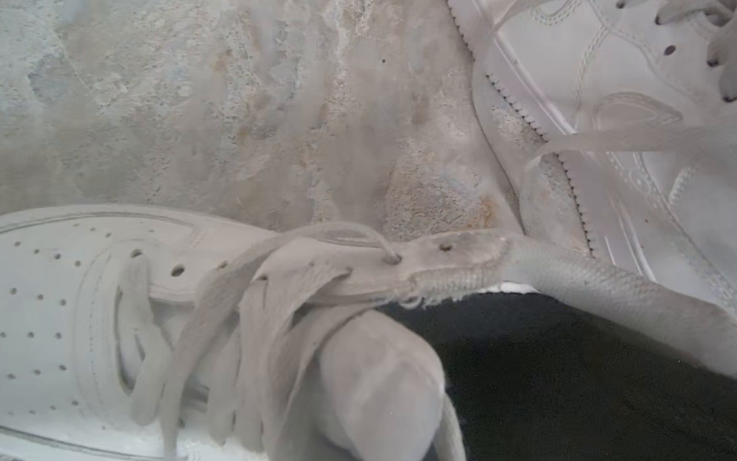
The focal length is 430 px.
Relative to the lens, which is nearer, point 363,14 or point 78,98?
point 78,98

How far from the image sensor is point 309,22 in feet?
0.69

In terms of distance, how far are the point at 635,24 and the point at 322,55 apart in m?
0.14

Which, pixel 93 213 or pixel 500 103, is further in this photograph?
pixel 500 103

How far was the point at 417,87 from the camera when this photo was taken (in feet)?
0.71

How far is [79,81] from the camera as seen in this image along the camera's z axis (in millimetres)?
192

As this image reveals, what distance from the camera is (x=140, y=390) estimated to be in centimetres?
15.3

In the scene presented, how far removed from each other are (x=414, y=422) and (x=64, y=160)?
0.603 ft

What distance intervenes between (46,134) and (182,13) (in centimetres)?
7.4

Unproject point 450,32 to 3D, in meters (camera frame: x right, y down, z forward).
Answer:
(0.043, -0.098, 0.221)

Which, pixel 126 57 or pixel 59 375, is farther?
pixel 126 57

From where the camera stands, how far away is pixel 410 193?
217mm

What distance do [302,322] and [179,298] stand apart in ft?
0.20

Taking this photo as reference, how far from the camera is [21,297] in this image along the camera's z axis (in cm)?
16.7

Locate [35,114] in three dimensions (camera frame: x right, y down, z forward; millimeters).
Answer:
(-138, -46, 189)

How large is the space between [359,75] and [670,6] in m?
0.14

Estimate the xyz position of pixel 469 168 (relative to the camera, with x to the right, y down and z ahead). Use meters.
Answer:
(0.053, -0.030, 0.222)

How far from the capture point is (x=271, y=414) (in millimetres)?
108

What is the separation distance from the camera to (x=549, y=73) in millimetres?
201

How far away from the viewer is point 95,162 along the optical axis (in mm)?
193

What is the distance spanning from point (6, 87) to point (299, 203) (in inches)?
4.97
